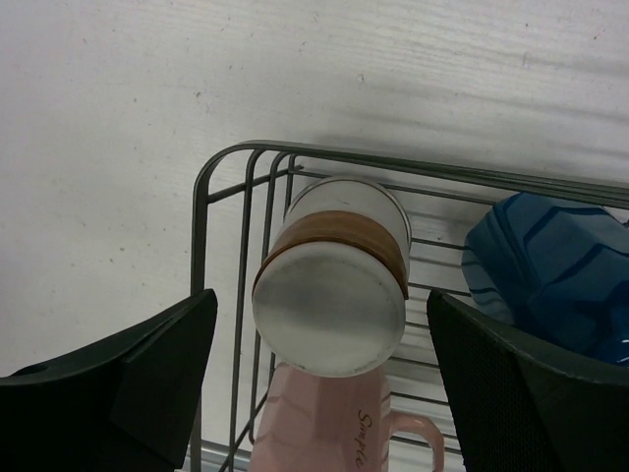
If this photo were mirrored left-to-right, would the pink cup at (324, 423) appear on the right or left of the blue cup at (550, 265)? right
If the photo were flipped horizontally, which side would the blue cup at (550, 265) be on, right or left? left
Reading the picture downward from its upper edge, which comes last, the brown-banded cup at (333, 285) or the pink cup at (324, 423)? the pink cup
